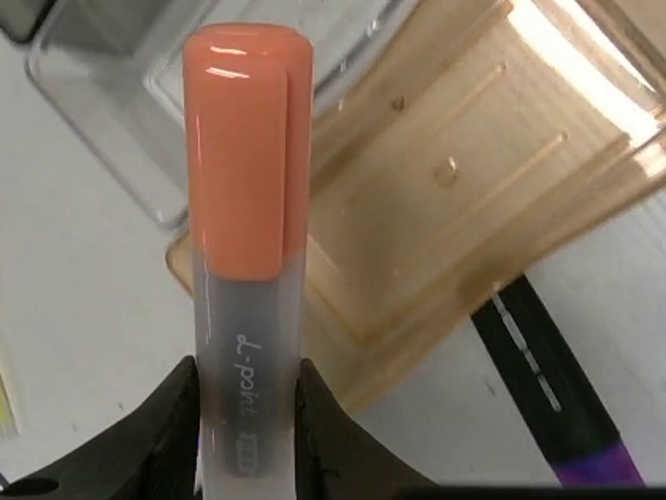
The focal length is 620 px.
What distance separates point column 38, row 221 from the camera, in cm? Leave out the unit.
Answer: 29.5
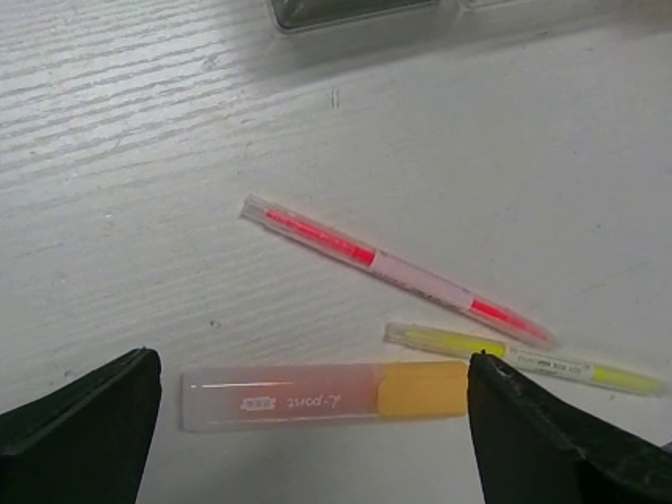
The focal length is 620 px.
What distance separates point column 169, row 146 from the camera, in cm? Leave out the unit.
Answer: 22.8
